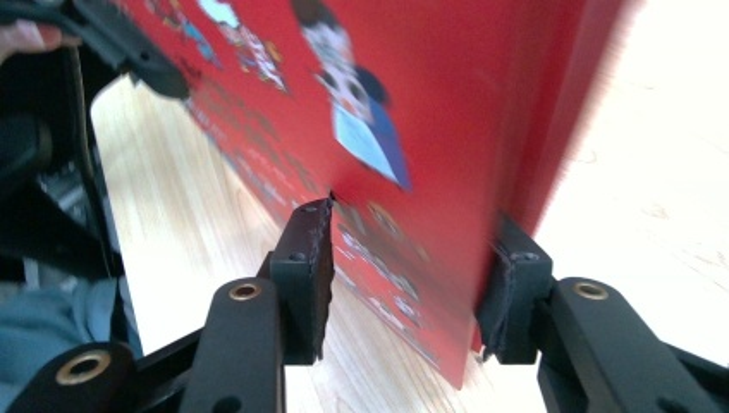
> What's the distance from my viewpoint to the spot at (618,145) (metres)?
0.241 m
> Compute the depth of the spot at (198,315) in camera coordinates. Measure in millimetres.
289 mm
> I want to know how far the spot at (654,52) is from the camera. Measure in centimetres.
25.8 cm
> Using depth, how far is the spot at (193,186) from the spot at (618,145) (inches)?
13.5 in
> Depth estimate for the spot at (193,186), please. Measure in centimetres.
34.8 cm
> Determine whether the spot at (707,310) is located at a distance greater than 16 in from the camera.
nope
